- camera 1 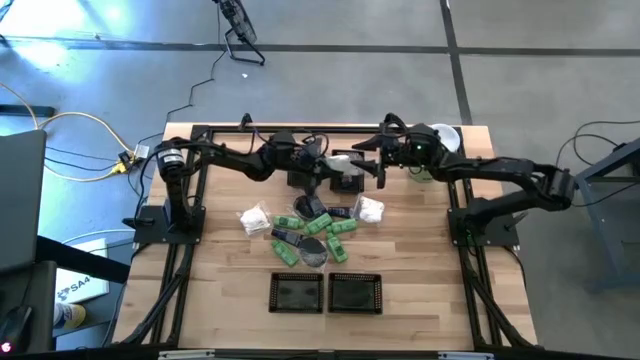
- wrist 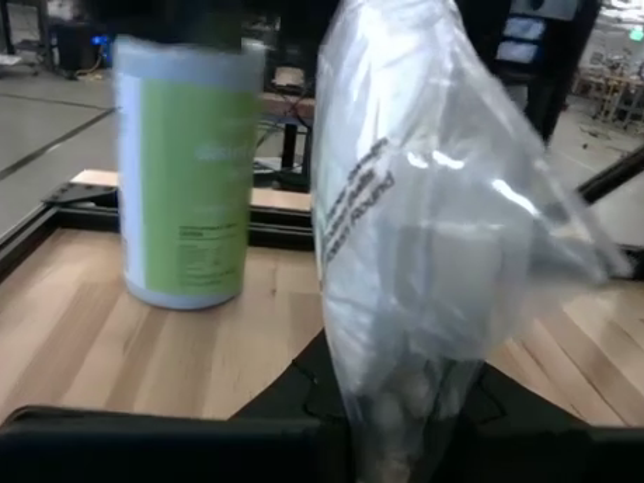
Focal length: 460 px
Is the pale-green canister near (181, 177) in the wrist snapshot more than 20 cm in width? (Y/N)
N
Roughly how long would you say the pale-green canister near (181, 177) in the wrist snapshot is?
20.7 cm
